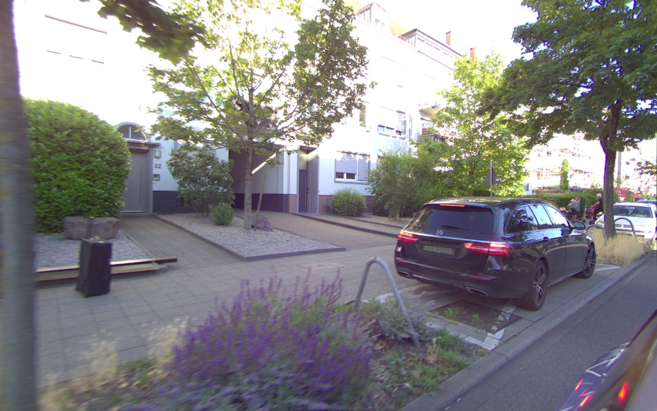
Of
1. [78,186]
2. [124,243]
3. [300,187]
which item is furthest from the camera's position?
[300,187]

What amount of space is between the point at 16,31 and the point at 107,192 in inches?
331

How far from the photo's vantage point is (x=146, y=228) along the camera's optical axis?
32.7ft

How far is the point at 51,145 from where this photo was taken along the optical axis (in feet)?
26.6

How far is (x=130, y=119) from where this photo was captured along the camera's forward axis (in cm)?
1219

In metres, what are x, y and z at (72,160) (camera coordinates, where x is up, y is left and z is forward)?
(0.96, 6.14, 8.27)

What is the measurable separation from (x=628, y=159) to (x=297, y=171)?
8150cm

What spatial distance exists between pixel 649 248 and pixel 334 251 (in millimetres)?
9535

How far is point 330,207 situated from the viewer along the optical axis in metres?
18.0

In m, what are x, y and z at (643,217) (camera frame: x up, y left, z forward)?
(-0.55, -11.53, 12.25)

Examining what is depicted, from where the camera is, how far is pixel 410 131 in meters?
22.6

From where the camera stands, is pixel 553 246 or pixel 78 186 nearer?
pixel 553 246

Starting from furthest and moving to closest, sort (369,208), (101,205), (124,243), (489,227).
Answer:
(369,208)
(101,205)
(124,243)
(489,227)

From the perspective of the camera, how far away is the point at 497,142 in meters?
19.4

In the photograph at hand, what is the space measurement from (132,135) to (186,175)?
2.59 m

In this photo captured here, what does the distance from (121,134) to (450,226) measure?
10.3 m

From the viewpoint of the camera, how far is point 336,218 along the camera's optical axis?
50.4 feet

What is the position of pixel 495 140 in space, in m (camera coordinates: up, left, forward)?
(2.99, -8.71, 17.29)

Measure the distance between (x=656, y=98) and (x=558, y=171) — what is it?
33733 millimetres

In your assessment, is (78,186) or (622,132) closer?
(78,186)

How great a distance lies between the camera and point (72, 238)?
760 centimetres

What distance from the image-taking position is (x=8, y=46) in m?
1.59

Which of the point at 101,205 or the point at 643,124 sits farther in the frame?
the point at 643,124
